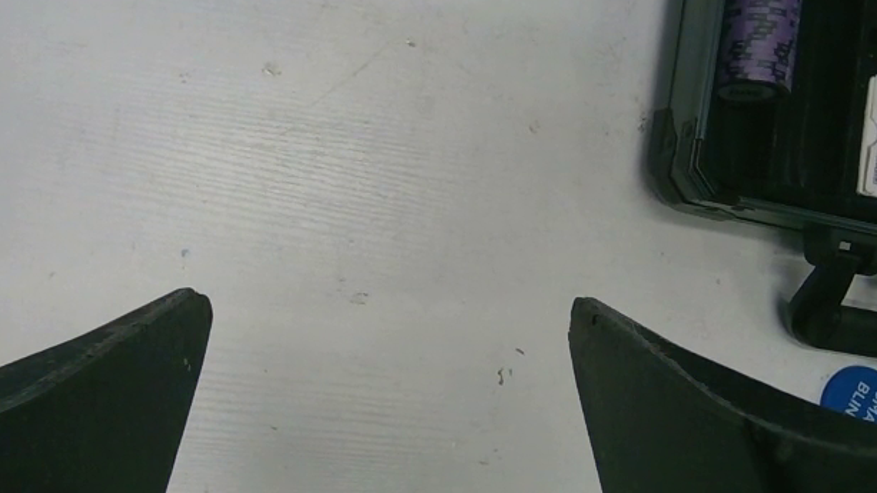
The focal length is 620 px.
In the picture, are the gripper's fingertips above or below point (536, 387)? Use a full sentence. The gripper's fingertips appear above point (536, 387) in the picture.
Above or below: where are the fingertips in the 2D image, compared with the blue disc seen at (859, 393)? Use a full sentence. In the 2D image, the fingertips are above the blue disc seen at (859, 393).
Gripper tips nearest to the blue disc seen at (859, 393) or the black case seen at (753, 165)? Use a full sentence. Between the black case and the blue disc seen at (859, 393), the end-of-arm tool is nearest to the black case.
